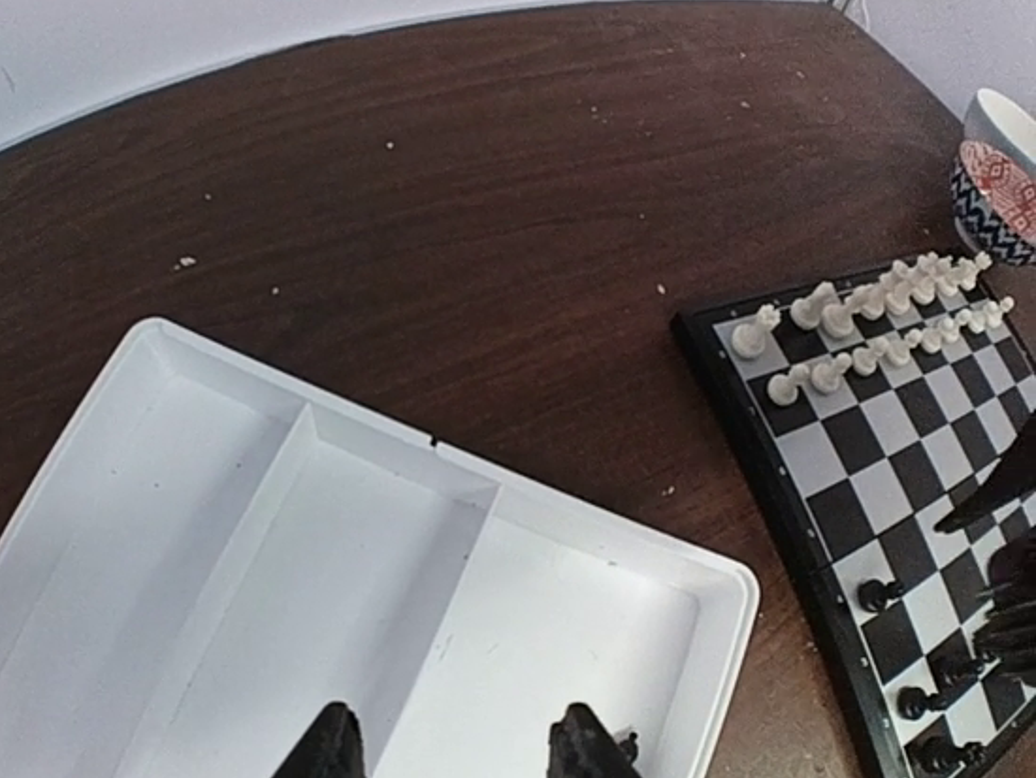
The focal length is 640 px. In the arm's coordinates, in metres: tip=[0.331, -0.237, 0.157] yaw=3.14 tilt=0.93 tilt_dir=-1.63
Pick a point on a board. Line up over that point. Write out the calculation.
Board: at (854, 470)
Where the gripper would land: (425, 728)
Error right in the picture ≈ 0.204 m
Error up in the picture ≈ 0.102 m
Picture right, in the arm's axes = (cos(yaw), sin(yaw)) = (cos(3.14), sin(3.14)) = (-1.000, 0.002)
Picture up, in the arm's axes = (-sin(yaw), cos(yaw)) = (-0.002, -1.000)
Move = error right × picture right + error up × picture up = 0.204 × (-1.000, 0.002) + 0.102 × (-0.002, -1.000) = (-0.204, -0.102) m
Goal = tip + move = (0.331, -0.237) + (-0.204, -0.102) = (0.127, -0.339) m
Distance to move = √((-0.204)² + (-0.102)²) = 0.228 m
Lined up before moving (within 0.02 m)? 0.228 ≥ 0.02, so no
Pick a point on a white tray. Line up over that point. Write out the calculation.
White tray: at (238, 551)
Where the gripper would land: (425, 728)
Error right in the picture ≈ -0.072 m
Error up in the picture ≈ 0.062 m
Picture right, in the arm's axes = (cos(yaw), sin(yaw)) = (cos(3.14), sin(3.14)) = (-1.000, 0.002)
Picture up, in the arm's axes = (-sin(yaw), cos(yaw)) = (-0.002, -1.000)
Move = error right × picture right + error up × picture up = -0.072 × (-1.000, 0.002) + 0.062 × (-0.002, -1.000) = (0.072, -0.062) m
Goal = tip + move = (0.331, -0.237) + (0.072, -0.062) = (0.403, -0.299) m
Distance to move = √(0.072² + (-0.062)²) = 0.095 m
Lined up before moving (within 0.02 m)? 0.095 ≥ 0.02, so no
